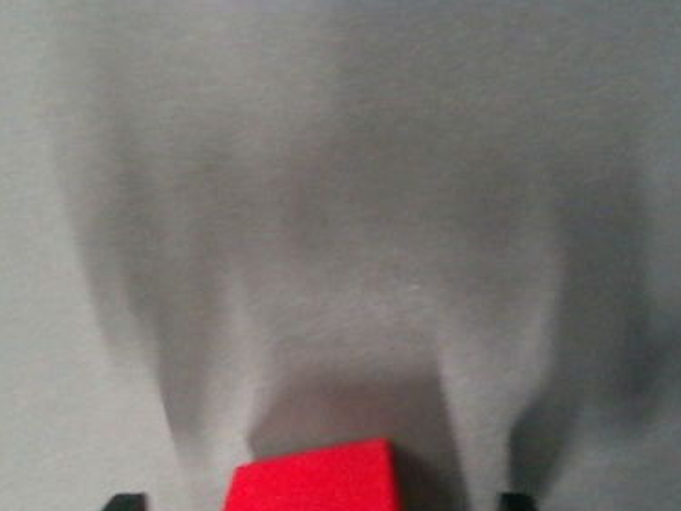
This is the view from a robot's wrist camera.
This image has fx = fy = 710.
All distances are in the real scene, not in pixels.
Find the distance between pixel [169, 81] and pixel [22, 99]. 2.9 centimetres.
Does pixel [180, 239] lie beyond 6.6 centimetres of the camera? Yep.
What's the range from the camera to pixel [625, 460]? 14.6 centimetres.
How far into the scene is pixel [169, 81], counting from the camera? 13.2 centimetres.
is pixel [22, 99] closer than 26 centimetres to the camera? Yep.
